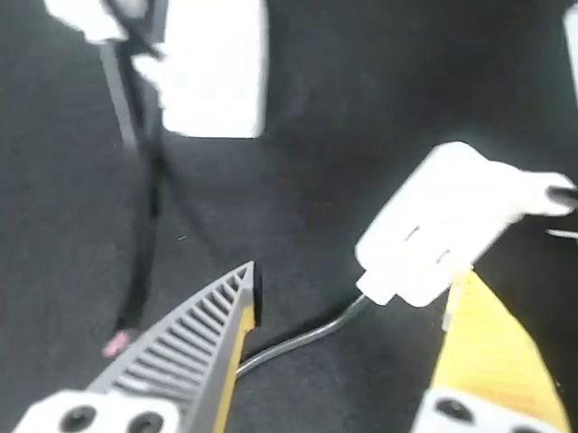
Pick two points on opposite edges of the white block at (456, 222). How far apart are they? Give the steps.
Actual span ~ 3.4 cm
Edge pixels: (419, 166), (479, 257)
Span in pixels = sqrt((479 - 419)**2 + (257 - 166)**2) = 109 px
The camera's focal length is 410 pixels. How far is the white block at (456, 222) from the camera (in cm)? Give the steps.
Depth = focal length * actual span / span in pixels = 410 * 3.4 / 109 = 12.8 cm
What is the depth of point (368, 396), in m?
0.15
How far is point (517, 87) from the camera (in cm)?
13.8
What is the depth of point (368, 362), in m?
0.15
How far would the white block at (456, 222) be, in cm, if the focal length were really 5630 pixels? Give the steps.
Depth = focal length * actual span / span in pixels = 5630 * 3.4 / 109 = 175.6 cm
